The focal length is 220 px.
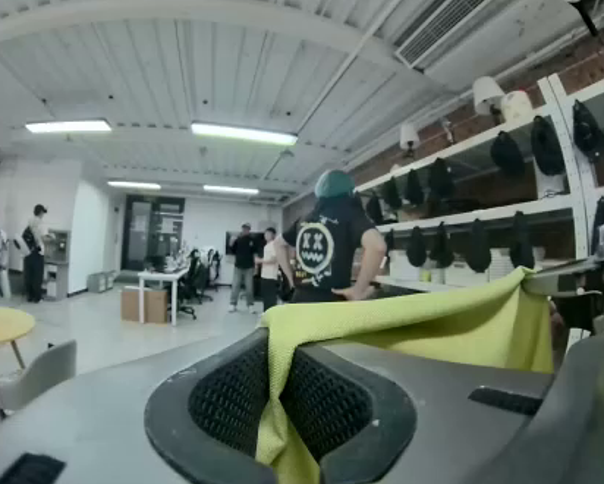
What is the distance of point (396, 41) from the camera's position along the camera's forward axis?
1.338 m

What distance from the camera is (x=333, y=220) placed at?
3.692 ft

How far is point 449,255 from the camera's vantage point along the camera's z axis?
124.0 centimetres

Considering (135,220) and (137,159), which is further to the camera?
(135,220)

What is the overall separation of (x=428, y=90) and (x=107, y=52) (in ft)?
10.222

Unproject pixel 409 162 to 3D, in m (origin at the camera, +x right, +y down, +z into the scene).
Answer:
(0.872, -0.615, 1.643)

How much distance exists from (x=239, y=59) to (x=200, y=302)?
408.9 cm

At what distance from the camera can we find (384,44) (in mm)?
1325

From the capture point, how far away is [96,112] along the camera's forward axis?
1.756 meters

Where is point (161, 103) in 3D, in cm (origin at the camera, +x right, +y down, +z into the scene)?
(-157.0, -159.0, 192.1)

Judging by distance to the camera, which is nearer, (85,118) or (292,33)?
(292,33)

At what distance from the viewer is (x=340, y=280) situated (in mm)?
1129

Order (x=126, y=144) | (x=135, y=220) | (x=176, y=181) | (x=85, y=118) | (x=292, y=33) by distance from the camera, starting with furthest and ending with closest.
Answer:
1. (x=135, y=220)
2. (x=176, y=181)
3. (x=126, y=144)
4. (x=85, y=118)
5. (x=292, y=33)

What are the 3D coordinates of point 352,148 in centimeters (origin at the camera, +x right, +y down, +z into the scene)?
(83.9, -146.9, 335.7)

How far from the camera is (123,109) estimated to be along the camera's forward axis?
6.074ft

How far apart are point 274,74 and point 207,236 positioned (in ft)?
13.761

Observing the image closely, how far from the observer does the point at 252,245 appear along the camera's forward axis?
397.1cm

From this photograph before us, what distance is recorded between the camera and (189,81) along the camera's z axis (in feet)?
5.480

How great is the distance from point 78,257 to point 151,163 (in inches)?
96.00

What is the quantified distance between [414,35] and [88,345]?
13.218 ft

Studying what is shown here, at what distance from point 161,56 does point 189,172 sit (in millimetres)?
3220

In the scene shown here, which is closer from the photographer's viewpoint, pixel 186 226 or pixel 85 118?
pixel 85 118

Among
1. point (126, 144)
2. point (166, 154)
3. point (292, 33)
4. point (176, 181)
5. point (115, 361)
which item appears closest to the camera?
point (292, 33)
